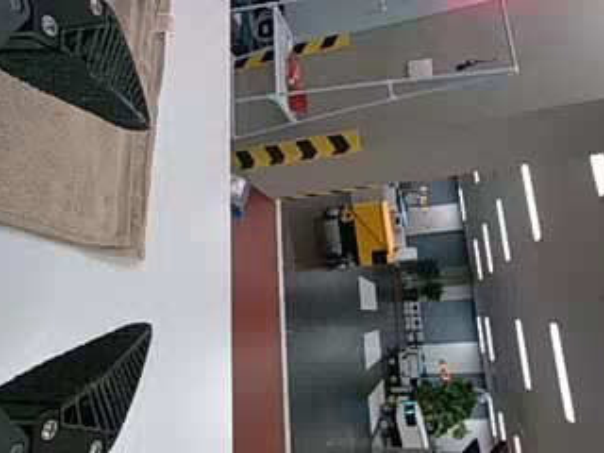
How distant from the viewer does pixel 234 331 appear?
2.401 meters

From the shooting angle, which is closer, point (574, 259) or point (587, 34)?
point (587, 34)

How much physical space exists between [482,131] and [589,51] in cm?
58.7

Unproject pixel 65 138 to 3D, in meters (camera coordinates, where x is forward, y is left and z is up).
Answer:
(0.325, 0.187, 0.069)

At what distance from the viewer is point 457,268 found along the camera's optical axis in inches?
540.25

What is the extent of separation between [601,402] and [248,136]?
15.125 feet

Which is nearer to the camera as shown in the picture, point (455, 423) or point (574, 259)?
point (574, 259)

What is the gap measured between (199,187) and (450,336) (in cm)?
1482.7

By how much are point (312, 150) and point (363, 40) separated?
0.695 meters

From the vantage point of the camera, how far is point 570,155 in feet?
8.239

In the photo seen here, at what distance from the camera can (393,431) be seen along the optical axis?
22.246ft

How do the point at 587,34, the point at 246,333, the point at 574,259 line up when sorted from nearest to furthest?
the point at 587,34, the point at 246,333, the point at 574,259

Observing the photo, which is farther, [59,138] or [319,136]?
[319,136]

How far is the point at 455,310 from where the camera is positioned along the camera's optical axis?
13.977m

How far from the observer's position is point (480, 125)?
2062mm

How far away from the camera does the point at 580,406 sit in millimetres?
4864

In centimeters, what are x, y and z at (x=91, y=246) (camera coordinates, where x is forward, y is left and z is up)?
(34.5, 17.6, -1.7)

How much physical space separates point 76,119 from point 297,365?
3.315 m

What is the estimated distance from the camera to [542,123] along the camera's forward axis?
2.066 metres

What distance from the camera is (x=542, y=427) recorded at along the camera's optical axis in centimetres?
673.9

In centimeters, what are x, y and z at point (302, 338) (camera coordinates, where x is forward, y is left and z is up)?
(363.5, -1.0, -99.5)

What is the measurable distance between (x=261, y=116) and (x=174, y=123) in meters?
1.956

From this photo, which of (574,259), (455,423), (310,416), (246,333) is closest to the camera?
(246,333)
